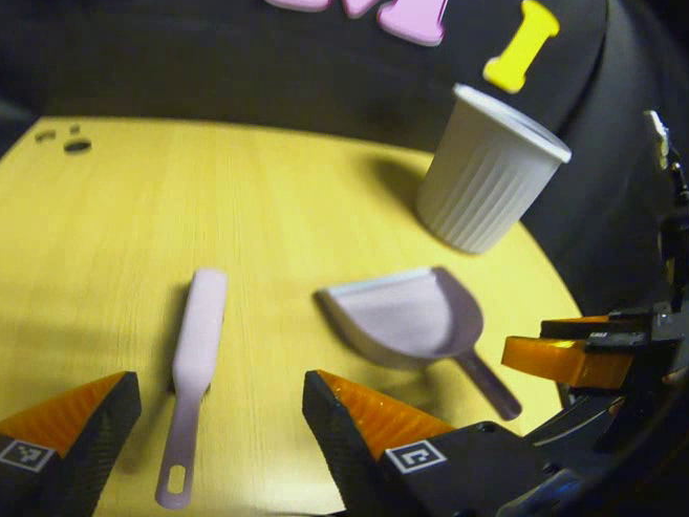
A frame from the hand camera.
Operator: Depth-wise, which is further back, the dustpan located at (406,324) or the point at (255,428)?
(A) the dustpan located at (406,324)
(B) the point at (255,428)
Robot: (A) the dustpan located at (406,324)
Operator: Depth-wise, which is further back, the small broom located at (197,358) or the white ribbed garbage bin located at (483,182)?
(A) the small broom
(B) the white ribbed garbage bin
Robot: (B) the white ribbed garbage bin
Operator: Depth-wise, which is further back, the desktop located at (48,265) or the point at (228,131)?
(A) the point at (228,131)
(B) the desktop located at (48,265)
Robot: (A) the point at (228,131)
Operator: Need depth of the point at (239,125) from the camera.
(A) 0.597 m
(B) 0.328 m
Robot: (A) 0.597 m
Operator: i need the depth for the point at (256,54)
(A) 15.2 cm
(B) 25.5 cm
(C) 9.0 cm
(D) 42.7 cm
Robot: (D) 42.7 cm
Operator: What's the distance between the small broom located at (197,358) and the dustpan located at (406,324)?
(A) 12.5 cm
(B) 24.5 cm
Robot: (B) 24.5 cm
